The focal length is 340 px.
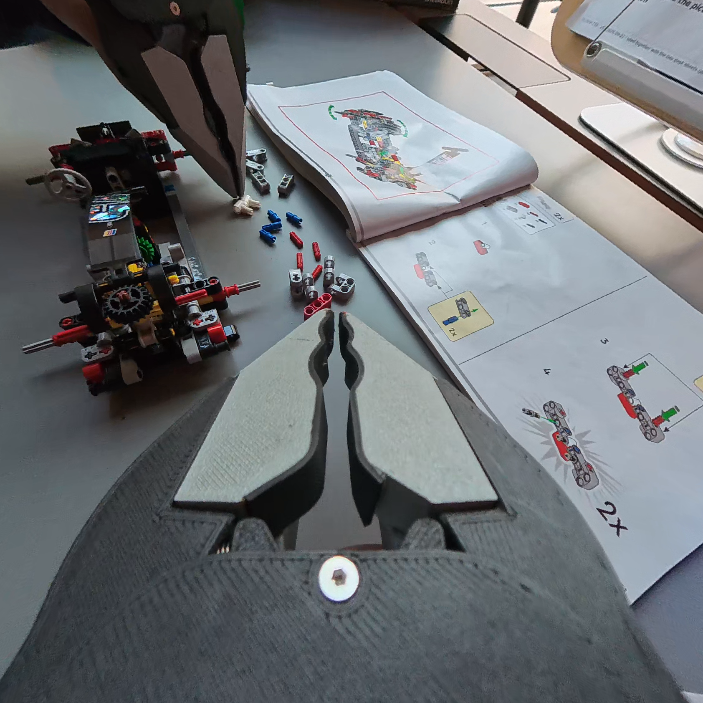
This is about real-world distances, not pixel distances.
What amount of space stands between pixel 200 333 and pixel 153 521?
5.82 inches

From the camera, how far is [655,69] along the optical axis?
29.1 cm

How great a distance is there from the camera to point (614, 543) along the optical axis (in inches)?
6.73

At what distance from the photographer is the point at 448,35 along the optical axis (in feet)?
1.70

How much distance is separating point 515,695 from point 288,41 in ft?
2.11

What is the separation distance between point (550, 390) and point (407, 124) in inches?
11.82

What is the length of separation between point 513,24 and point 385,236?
585 millimetres

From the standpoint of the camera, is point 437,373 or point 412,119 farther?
point 412,119

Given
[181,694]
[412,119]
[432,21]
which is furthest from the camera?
[432,21]

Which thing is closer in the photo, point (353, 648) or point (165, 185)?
point (353, 648)

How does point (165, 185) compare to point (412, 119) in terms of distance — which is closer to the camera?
point (165, 185)

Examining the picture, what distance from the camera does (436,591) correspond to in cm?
5.0

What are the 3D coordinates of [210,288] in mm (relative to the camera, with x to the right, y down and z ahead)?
(-86, -39, 200)

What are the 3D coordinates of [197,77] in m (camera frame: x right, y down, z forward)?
(-0.110, -0.195, 0.231)

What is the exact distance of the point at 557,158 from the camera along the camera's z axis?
1.165 feet

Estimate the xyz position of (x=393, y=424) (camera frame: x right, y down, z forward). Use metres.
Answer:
(0.010, 0.017, 0.082)

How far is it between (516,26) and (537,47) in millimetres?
86

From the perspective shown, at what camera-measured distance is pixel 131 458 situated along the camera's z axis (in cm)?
17.1

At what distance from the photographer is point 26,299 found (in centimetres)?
21.4

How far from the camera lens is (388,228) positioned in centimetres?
26.5

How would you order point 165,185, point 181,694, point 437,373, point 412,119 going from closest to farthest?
1. point 181,694
2. point 437,373
3. point 165,185
4. point 412,119

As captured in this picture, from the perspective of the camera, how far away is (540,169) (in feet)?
1.12

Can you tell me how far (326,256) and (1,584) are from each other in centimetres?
24.9
